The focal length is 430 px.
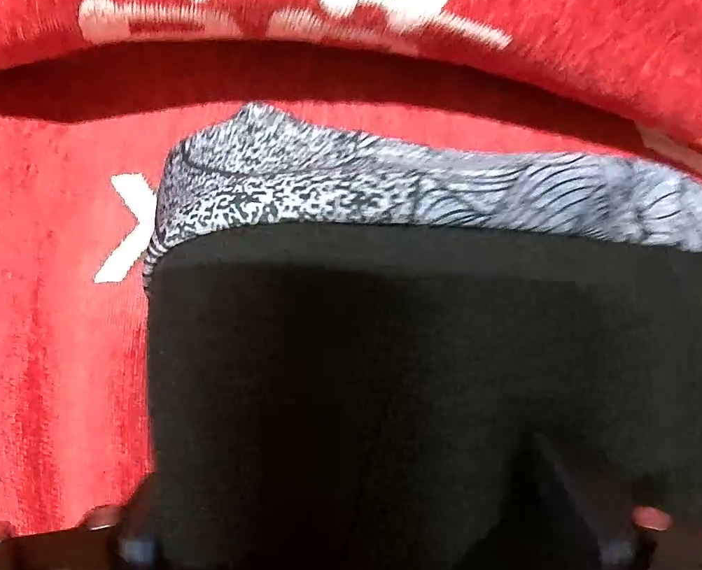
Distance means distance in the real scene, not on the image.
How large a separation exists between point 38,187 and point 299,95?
0.132m

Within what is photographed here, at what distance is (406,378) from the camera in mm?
92

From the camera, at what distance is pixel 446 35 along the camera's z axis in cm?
14.6

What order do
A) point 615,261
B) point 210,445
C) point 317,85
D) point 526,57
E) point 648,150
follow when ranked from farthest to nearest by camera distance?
point 648,150 → point 317,85 → point 526,57 → point 615,261 → point 210,445

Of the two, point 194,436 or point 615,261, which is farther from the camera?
point 615,261

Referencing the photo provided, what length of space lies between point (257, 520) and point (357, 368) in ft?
0.124

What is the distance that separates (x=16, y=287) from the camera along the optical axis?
0.478 ft

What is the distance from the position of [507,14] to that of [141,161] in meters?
0.166

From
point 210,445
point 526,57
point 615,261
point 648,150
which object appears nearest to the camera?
point 210,445

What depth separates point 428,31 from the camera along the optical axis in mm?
145

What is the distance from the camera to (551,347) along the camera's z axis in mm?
105

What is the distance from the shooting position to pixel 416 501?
0.082 meters

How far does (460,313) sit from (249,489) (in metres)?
0.061

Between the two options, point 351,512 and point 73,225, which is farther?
point 73,225

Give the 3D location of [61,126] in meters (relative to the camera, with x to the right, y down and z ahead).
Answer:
(-0.145, -0.081, 0.170)

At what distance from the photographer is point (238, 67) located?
0.181 metres

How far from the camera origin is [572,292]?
109 mm

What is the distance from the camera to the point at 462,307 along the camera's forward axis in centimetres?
9.9

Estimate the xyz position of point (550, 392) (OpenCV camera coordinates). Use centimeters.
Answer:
(5.2, 2.8, 10.2)

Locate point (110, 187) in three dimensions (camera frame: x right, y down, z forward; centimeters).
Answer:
(-10.8, -4.4, 16.8)

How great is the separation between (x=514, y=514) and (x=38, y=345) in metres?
0.183

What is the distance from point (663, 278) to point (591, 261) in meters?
0.039

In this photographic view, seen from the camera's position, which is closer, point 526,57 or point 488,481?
point 488,481
